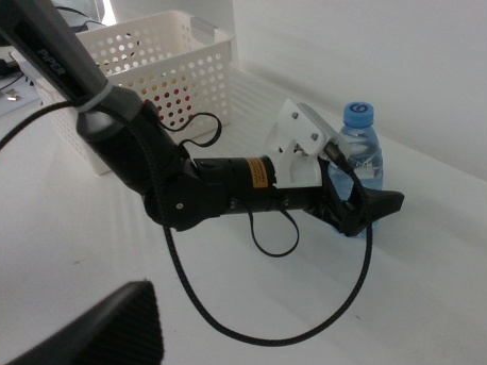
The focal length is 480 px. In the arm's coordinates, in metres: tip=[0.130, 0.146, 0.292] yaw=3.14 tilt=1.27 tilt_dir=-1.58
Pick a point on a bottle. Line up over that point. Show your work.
Bottle: pixel (357, 132)
Spot straight below the gripper: below the image
Gap right in the image ≈ 0.043 m
Gap up in the image ≈ 0.364 m
Image right, in the arm's axes = (cos(yaw), sin(yaw)) = (cos(3.14), sin(3.14)) = (-1.000, 0.002)
Image up, in the arm's axes = (-sin(yaw), cos(yaw)) = (-0.002, -1.000)
Move = gap right × image right + gap up × image up = 0.043 × (-1.000, 0.002) + 0.364 × (-0.002, -1.000) = (-0.044, -0.364) m
Goal = tip + move = (0.130, 0.146) + (-0.044, -0.364) = (0.086, -0.218) m
Distance to move = √((-0.044)² + (-0.364)²) = 0.367 m
Lined up to begin with (within 0.02 m)? 0.367 ≥ 0.02, so no
